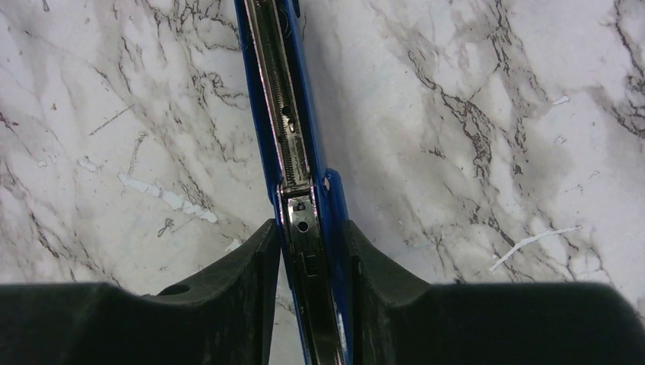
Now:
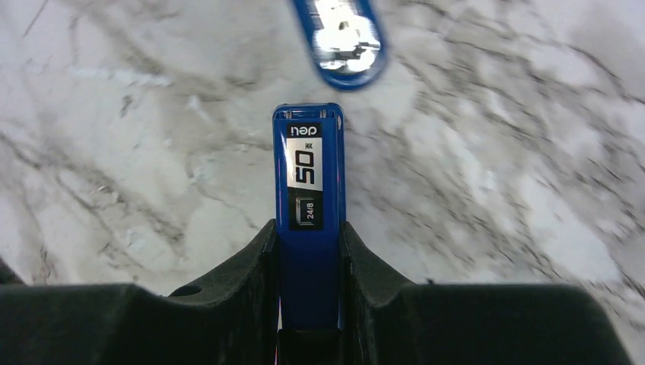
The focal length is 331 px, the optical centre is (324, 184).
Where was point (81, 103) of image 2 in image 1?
[121, 211]
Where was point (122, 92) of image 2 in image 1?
[166, 214]
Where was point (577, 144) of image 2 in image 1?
out of view
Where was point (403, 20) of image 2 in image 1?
[468, 235]
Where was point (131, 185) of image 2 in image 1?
hidden
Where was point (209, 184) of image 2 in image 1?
hidden
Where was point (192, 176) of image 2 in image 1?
hidden
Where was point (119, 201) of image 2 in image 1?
hidden
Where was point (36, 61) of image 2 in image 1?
[92, 159]
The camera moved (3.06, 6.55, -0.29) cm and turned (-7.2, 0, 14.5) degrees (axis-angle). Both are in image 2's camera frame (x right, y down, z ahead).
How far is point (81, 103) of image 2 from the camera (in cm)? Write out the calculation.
Match in image 1: (121, 211)
Lens distortion: small
Without the rotation = (121, 211) rotated by (7.2, 0, -14.5) degrees = (131, 219)
Disparity in y = 219 - 103 = 116 px
Pixels from centre = 219 - 184 = 35 px
Depth = (focal length · move down - pixels from centre · move ahead) / disparity = (331 · 6.55 - 35 · (-0.29)) / 116 = (2168.05 - (-10.15)) / 116 = 2178.2 / 116 = 18.8 cm
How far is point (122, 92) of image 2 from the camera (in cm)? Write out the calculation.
Match in image 1: (166, 214)
Lens distortion: small
Without the rotation = (166, 214) rotated by (7.2, 0, -14.5) degrees = (175, 211)
Disparity in y = 211 - 92 = 119 px
Pixels from centre = 211 - 184 = 27 px
Depth = (focal length · move down - pixels from centre · move ahead) / disparity = (331 · 6.55 - 27 · (-0.29)) / 119 = (2168.05 - (-7.83)) / 119 = 2175.88 / 119 = 18.3 cm
